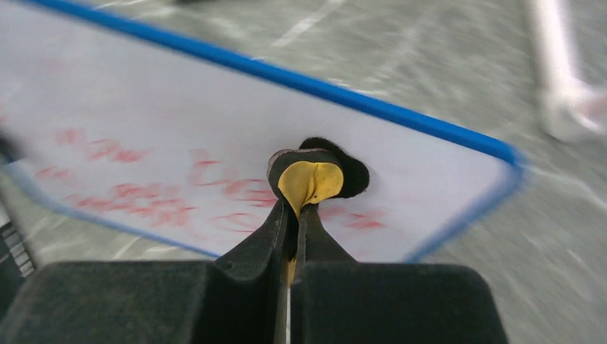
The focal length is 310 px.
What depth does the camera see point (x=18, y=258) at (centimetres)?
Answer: 32.3 centimetres from the camera.
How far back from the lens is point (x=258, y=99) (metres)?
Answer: Maybe 0.132 metres.
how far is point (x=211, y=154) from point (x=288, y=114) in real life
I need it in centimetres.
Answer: Straight line: 5.5 centimetres.
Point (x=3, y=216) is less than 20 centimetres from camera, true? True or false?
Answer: false
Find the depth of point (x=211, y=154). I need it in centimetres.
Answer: Estimated at 16.4 centimetres.
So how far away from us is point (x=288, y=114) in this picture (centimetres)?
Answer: That's 13.4 centimetres.
